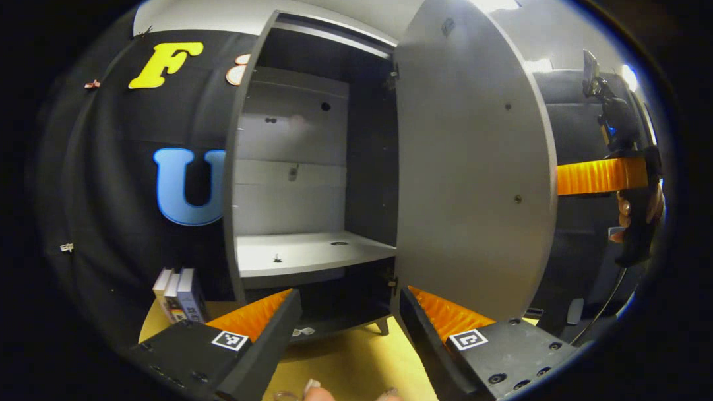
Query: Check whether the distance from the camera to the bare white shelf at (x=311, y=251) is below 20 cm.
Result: nope
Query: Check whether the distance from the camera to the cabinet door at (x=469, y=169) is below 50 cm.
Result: yep
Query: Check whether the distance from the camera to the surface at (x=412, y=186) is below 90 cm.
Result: yep
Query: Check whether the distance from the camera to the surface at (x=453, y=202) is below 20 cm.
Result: nope
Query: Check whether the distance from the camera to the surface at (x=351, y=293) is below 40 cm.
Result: nope
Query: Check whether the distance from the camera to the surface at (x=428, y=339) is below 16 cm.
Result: yep
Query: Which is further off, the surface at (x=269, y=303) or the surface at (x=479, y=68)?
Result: Looking at the surface at (x=269, y=303) and the surface at (x=479, y=68), the one further back is the surface at (x=479, y=68).
